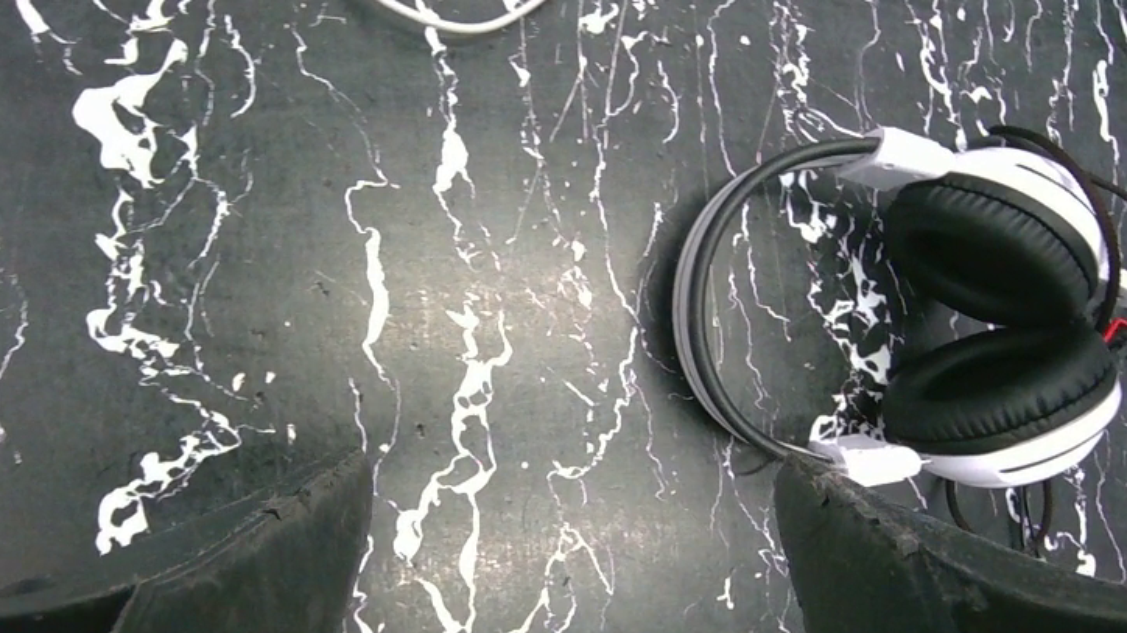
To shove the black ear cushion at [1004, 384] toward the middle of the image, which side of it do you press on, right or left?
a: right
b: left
a
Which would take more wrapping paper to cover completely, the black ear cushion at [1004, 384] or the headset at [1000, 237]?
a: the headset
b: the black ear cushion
a
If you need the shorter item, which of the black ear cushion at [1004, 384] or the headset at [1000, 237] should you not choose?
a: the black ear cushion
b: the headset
b
